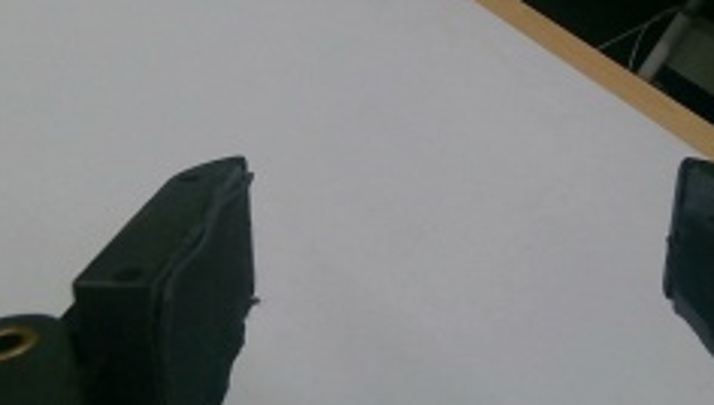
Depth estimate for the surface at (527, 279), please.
The depth is 253 mm.
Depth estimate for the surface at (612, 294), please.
The depth is 263 mm.
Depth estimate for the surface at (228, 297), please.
The depth is 89 mm.
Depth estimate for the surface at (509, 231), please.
The depth is 270 mm.
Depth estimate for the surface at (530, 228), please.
The depth is 277 mm.
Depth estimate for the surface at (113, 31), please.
The depth is 286 mm.
